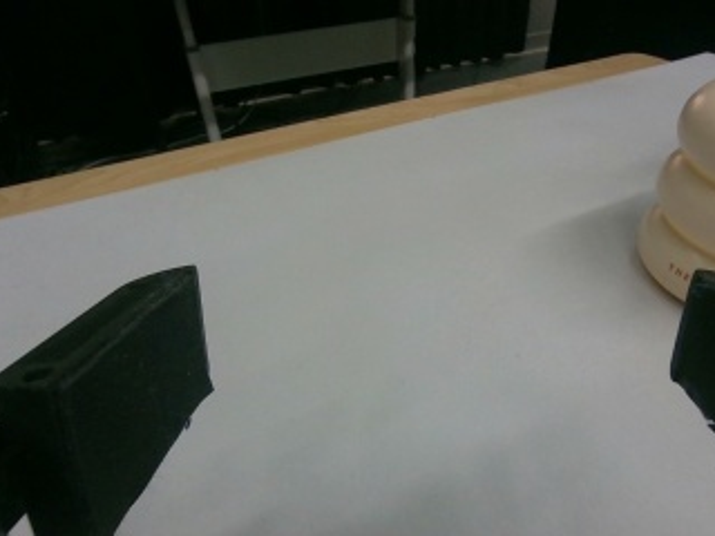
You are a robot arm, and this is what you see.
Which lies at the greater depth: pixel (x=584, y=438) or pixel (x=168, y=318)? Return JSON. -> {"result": "pixel (x=584, y=438)"}
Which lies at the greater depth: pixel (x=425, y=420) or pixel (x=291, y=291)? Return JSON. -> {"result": "pixel (x=291, y=291)"}
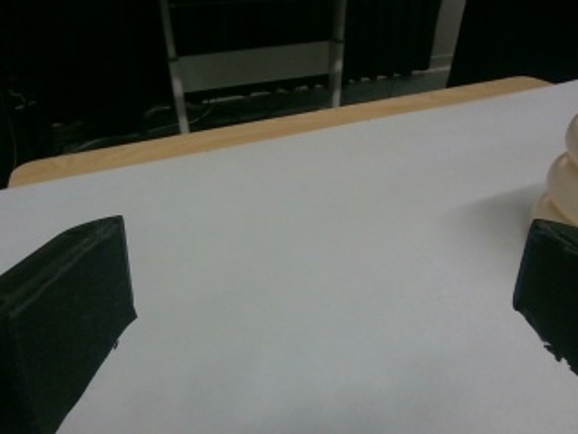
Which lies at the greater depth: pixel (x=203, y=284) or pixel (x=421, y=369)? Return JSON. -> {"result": "pixel (x=203, y=284)"}
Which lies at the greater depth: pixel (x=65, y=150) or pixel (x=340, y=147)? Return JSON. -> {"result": "pixel (x=65, y=150)"}
